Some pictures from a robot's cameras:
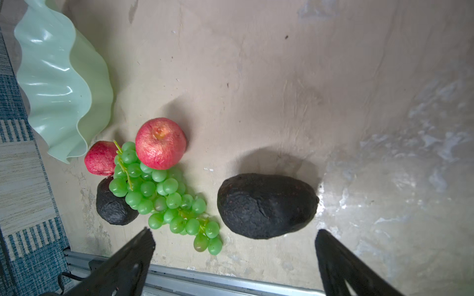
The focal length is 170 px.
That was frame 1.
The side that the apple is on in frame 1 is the left.
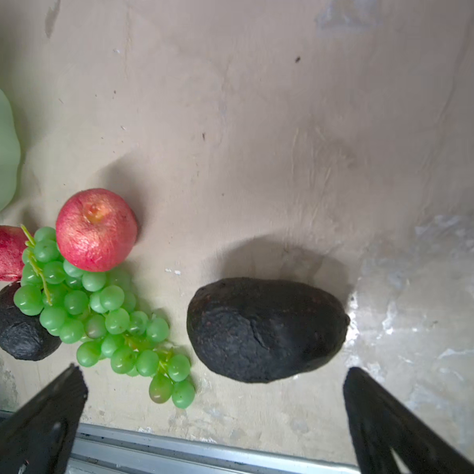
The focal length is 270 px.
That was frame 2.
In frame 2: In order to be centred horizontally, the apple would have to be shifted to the right.
